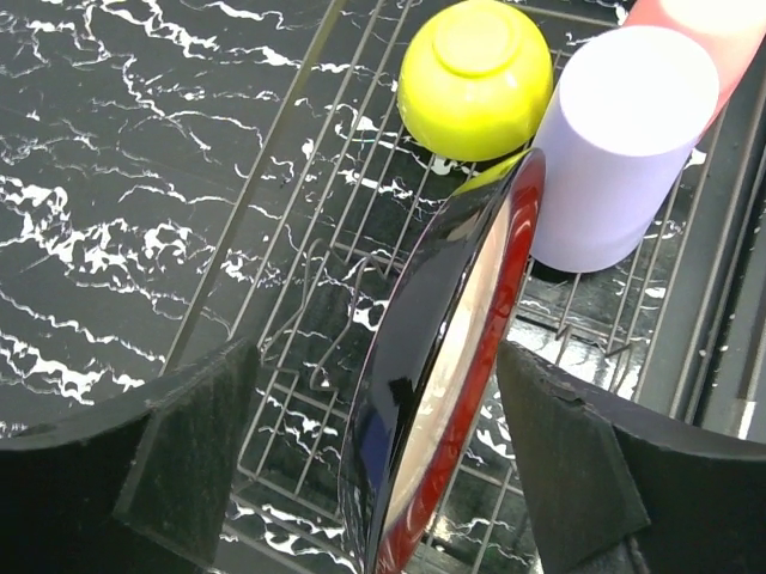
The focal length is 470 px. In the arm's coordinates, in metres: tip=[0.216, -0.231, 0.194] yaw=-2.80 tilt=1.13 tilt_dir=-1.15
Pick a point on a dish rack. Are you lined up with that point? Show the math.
Dish rack: pixel (631, 328)
Where the gripper would land if lowered vertically: (378, 351)
Error right in the image ≈ 0.137 m
Error up in the image ≈ 0.037 m
Image right, in the arm's axes = (cos(yaw), sin(yaw)) = (cos(-2.80), sin(-2.80)) = (-0.942, -0.335)
Image up, in the arm's axes = (-sin(yaw), cos(yaw)) = (0.335, -0.942)
Move = error right * image right + error up * image up = 0.137 * (-0.942, -0.335) + 0.037 * (0.335, -0.942) = (-0.117, -0.081) m
Target = tip + move = (0.216, -0.231) + (-0.117, -0.081) = (0.099, -0.312) m
Length of the move = sqrt((-0.117)^2 + (-0.081)^2) = 0.142 m
Lined up (within 0.02 m)? 0.142 >= 0.02, so no
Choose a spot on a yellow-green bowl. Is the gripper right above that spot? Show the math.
Yellow-green bowl: pixel (476, 68)
Where the gripper would land if lowered vertically: (378, 351)
Error right in the image ≈ 0.041 m
Error up in the image ≈ 0.184 m
Image right, in the arm's axes = (cos(yaw), sin(yaw)) = (cos(-2.80), sin(-2.80)) = (-0.942, -0.335)
Image up, in the arm's axes = (-sin(yaw), cos(yaw)) = (0.335, -0.942)
Move = error right * image right + error up * image up = 0.041 * (-0.942, -0.335) + 0.184 * (0.335, -0.942) = (0.023, -0.187) m
Target = tip + move = (0.216, -0.231) + (0.023, -0.187) = (0.239, -0.418) m
Length of the move = sqrt(0.023^2 + (-0.187)^2) = 0.188 m
Lined up (within 0.02 m)? 0.188 >= 0.02, so no
